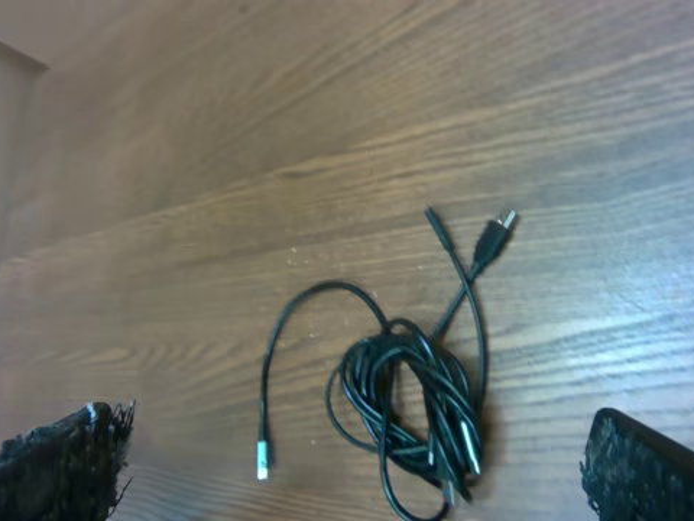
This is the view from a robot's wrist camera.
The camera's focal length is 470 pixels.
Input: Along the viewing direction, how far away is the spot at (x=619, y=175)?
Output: 27.8 centimeters, roughly.
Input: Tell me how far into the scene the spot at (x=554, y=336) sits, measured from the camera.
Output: Somewhere near 28.2 centimeters.
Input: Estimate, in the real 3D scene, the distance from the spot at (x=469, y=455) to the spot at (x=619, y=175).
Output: I get 18.9 centimeters.
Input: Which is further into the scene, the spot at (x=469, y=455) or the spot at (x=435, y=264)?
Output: The spot at (x=435, y=264), I'd say.
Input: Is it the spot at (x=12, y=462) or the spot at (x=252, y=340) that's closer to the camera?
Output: Going with the spot at (x=12, y=462).
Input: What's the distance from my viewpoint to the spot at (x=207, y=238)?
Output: Its depth is about 50.3 centimeters.
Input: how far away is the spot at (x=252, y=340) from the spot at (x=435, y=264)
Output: Straight line: 19.2 centimeters.
